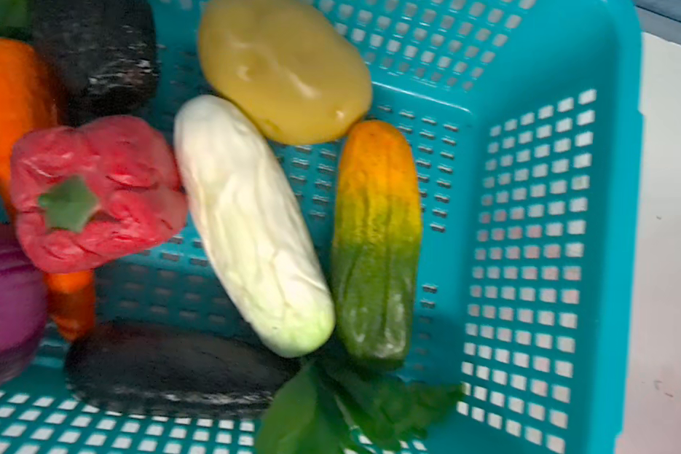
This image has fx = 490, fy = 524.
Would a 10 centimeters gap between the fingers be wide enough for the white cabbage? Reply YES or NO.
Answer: YES
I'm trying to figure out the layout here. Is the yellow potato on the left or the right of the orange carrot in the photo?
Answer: right
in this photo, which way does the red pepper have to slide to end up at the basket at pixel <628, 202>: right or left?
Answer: right
